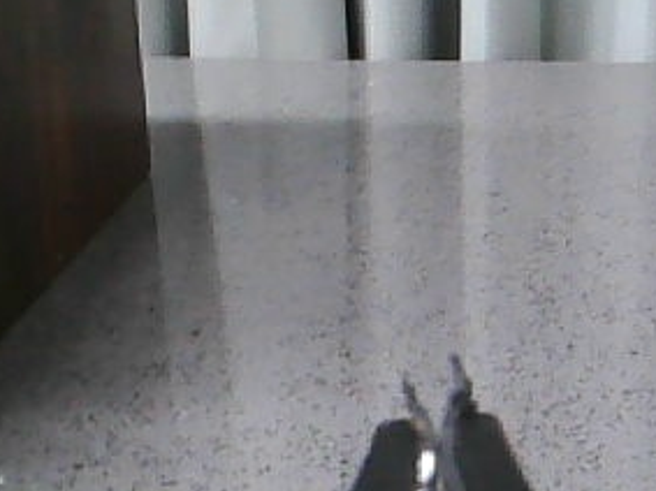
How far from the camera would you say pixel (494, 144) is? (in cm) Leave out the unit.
58.2

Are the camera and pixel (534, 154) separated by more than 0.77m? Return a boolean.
false

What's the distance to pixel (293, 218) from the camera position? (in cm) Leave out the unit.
49.2

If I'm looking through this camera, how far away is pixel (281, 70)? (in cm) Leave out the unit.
74.0

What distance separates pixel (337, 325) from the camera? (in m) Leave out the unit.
0.395

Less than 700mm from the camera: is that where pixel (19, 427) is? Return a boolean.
true

